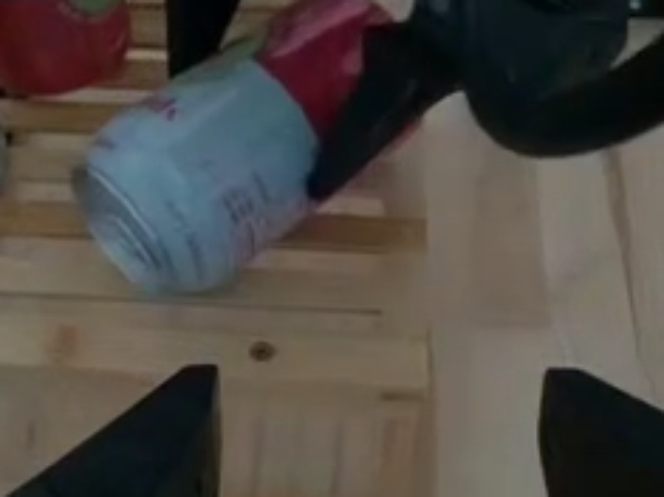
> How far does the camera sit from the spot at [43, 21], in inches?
Somewhere near 13.9 inches.
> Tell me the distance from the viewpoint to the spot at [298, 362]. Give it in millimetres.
I'd say 309 millimetres.
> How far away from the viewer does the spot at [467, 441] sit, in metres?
Depth: 0.472 metres.
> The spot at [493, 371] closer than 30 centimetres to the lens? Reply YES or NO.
NO
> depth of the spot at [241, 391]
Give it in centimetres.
Its depth is about 31.2 centimetres.
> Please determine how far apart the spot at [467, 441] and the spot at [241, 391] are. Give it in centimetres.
Looks like 19.6 centimetres.
